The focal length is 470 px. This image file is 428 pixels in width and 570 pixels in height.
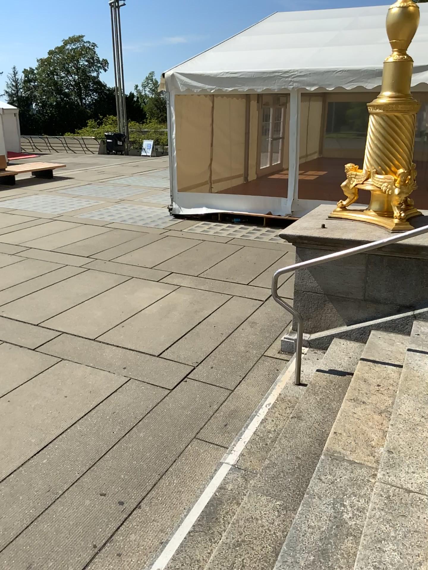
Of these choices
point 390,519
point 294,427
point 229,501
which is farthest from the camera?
point 294,427

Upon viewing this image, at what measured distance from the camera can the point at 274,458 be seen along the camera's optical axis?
2.72m

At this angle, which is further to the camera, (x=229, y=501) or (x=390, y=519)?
(x=229, y=501)

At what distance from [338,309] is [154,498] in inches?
87.4

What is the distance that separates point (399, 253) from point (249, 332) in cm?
166

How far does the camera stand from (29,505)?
268 centimetres

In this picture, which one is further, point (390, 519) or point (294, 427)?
point (294, 427)

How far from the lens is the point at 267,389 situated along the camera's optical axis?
3.74 metres

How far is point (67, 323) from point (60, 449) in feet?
6.38

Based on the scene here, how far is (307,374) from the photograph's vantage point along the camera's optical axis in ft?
12.2

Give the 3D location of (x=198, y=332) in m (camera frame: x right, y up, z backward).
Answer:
(-0.15, -0.53, -4.72)

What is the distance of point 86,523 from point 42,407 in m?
1.21

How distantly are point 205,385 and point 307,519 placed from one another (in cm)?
186

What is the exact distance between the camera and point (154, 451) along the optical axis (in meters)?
3.10

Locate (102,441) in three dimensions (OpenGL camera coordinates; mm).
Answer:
(-748, -1099, -3207)

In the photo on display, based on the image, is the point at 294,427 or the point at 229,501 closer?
the point at 229,501

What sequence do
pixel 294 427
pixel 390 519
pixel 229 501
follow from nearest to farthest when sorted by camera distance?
pixel 390 519 → pixel 229 501 → pixel 294 427

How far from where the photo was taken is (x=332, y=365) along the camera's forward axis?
369cm

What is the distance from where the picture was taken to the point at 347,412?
289 centimetres

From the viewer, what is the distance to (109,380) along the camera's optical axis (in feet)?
12.9

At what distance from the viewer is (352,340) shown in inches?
157

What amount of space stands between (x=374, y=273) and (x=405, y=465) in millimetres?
1967

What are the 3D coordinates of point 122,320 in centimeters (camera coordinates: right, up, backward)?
(-94, -43, -491)
